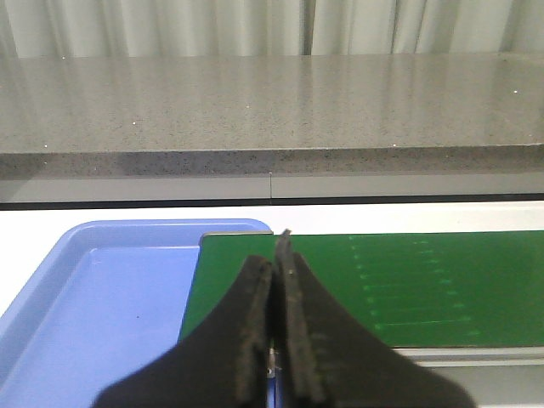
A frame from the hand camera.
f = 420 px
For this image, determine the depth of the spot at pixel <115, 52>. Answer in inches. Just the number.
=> 44.8
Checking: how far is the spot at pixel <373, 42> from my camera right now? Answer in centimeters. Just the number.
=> 112.0
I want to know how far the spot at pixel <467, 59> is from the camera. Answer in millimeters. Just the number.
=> 1035
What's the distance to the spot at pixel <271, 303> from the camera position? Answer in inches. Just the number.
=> 4.0
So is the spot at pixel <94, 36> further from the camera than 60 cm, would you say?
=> yep
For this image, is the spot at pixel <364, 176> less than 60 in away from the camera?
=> yep
